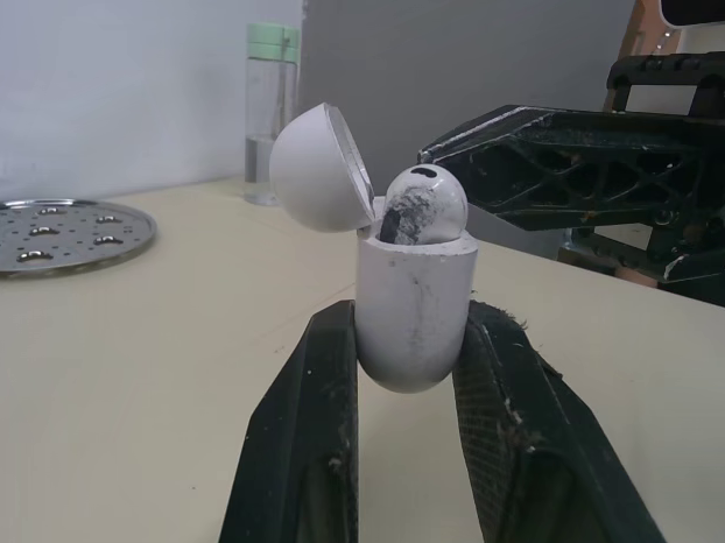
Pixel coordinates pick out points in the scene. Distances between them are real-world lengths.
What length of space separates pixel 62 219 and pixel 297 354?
547mm

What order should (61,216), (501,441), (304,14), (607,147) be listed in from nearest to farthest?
1. (501,441)
2. (607,147)
3. (61,216)
4. (304,14)

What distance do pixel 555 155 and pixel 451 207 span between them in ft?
0.13

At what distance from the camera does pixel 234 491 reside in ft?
0.19

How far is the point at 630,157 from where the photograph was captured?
0.11 m

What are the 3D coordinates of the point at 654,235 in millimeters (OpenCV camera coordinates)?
(78, -10, 122)

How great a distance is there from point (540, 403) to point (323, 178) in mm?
47

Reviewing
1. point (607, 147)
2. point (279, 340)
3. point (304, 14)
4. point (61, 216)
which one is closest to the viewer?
point (607, 147)

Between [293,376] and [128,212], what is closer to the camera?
[293,376]

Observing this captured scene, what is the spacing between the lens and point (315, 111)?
0.257ft

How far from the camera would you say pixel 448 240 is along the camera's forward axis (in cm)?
7.9

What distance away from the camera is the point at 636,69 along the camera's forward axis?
0.13m

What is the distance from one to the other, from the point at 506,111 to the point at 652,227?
53mm

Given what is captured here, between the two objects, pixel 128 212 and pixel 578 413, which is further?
pixel 128 212

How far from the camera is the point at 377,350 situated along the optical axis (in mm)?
80

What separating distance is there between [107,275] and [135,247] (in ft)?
0.19

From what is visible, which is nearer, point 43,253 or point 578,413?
point 578,413

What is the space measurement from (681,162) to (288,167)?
0.328 feet

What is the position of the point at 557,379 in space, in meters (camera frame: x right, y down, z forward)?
(0.029, 0.016, 0.068)

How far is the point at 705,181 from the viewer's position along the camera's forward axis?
11.6cm

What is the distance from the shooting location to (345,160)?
0.243 ft

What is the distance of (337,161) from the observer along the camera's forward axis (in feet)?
0.24

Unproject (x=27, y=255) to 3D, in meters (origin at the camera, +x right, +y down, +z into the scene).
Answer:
(-0.303, -0.014, 0.412)
